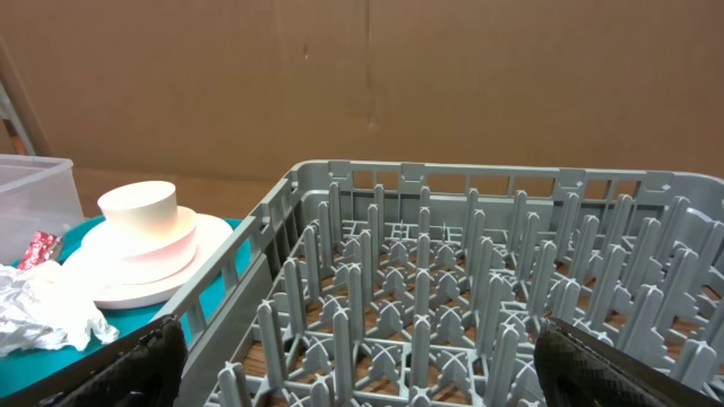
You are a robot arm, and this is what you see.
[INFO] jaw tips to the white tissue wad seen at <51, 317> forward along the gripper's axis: 17.9 cm
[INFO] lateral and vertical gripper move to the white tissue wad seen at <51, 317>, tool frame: Left: 27.7 cm and down: 15.8 cm
